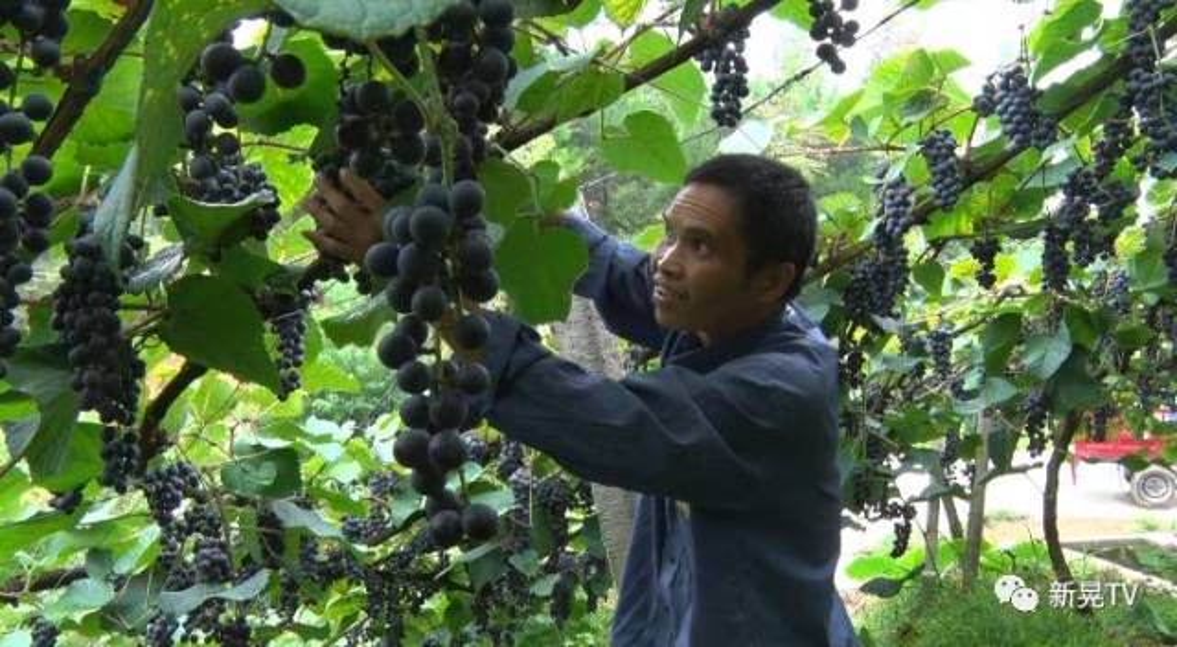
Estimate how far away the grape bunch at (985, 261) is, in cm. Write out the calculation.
Edges: (987, 235), (980, 286)
Actual size ≈ 11.8 cm
Apparent size = √((987 − 980)² + (286 − 235)²) = 51 px
Focal length ≈ 1200 px
Depth = focal length × actual size / apparent size = 1200 × 11.8 / 51 = 277.6 cm
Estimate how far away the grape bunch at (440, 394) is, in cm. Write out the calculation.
Edges: (422, 186), (475, 542)
Actual size ≈ 19.8 cm
Apparent size = √((475 − 422)² + (542 − 186)²) = 360 px
Depth = focal length × actual size / apparent size = 1200 × 19.8 / 360 = 66.0 cm
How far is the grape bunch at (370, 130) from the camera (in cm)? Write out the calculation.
Edges: (333, 119), (425, 154)
Actual size ≈ 6.2 cm
Apparent size = √((425 − 333)² + (154 − 119)²) = 98 px
Depth = focal length × actual size / apparent size = 1200 × 6.2 / 98 = 75.9 cm
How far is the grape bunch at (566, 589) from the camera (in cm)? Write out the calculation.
Edges: (570, 553), (558, 625)
Actual size ≈ 18.3 cm
Apparent size = √((570 − 558)² + (625 − 553)²) = 73 px
Depth = focal length × actual size / apparent size = 1200 × 18.3 / 73 = 300.8 cm
